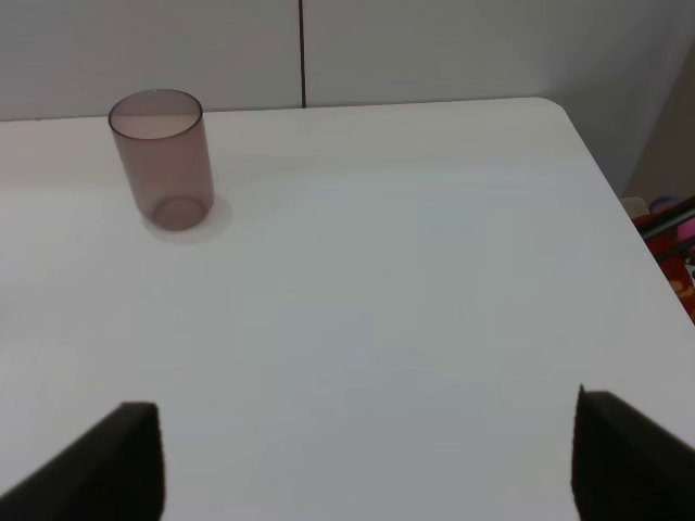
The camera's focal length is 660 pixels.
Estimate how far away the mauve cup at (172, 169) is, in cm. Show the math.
Physical size ≈ 11.5 cm
Edge pixels: (146, 91), (191, 226)
Size in pixels = √((191 − 146)² + (226 − 91)²) = 142 px
Distance from the camera = focal length × physical size / size in pixels = 660 × 11.5 / 142 = 53.5 cm
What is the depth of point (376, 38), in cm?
66.4
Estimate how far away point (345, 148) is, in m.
0.65
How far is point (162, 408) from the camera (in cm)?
42.7
